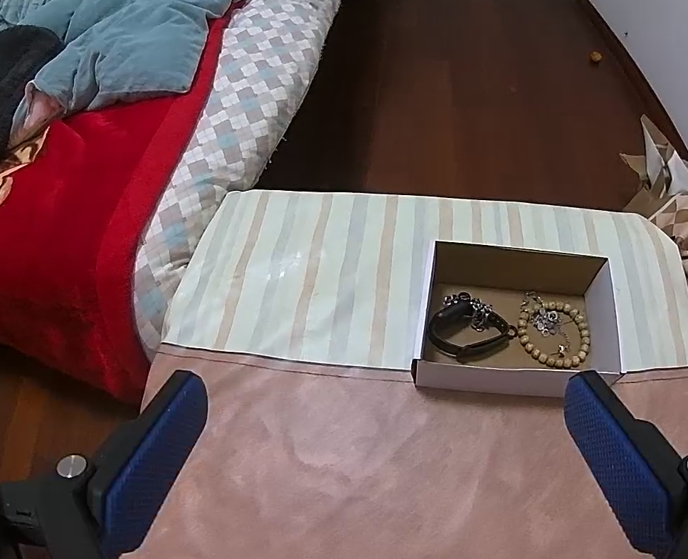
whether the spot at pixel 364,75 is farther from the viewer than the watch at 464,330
yes
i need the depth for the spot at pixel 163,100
It's about 62.3 cm away.
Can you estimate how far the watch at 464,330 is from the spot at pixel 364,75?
The distance is about 127.6 cm.
